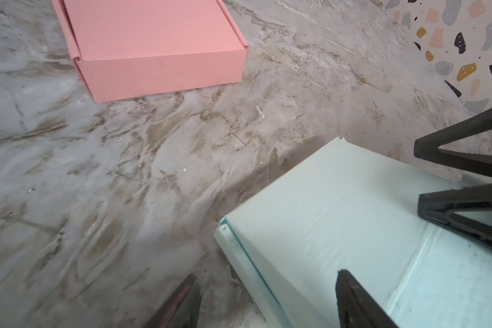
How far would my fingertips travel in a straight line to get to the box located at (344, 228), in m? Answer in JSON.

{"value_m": 0.063}

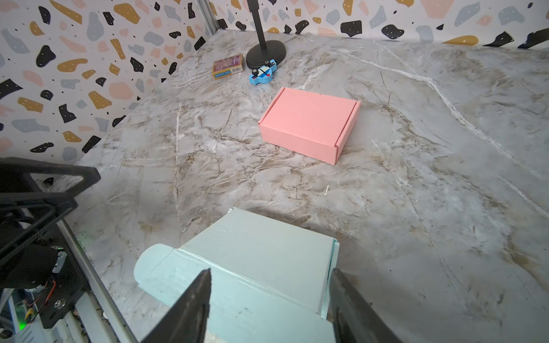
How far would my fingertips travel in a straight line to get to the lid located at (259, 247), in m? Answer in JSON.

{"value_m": 0.115}

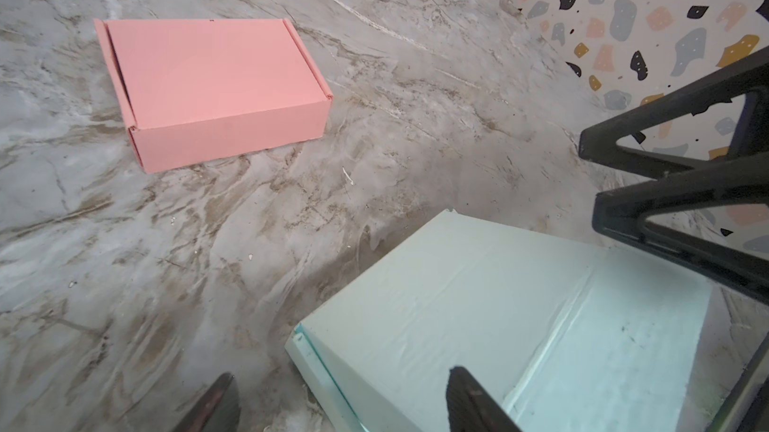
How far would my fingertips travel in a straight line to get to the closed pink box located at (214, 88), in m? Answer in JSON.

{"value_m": 0.217}

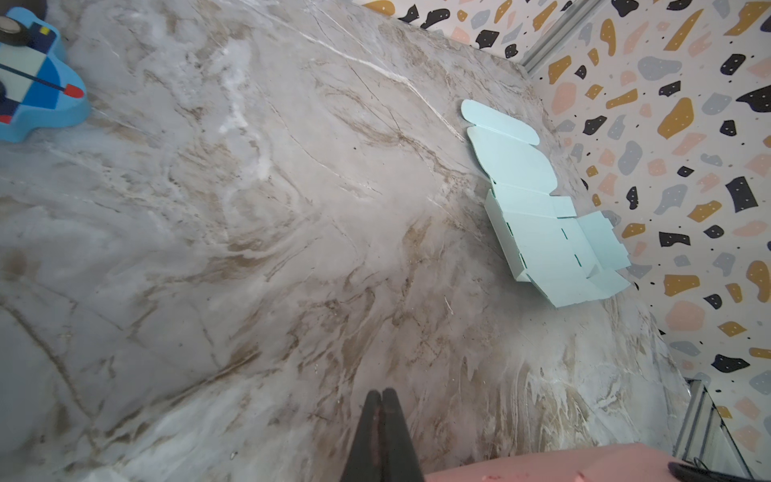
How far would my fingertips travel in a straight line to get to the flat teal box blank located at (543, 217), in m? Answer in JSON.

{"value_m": 0.436}

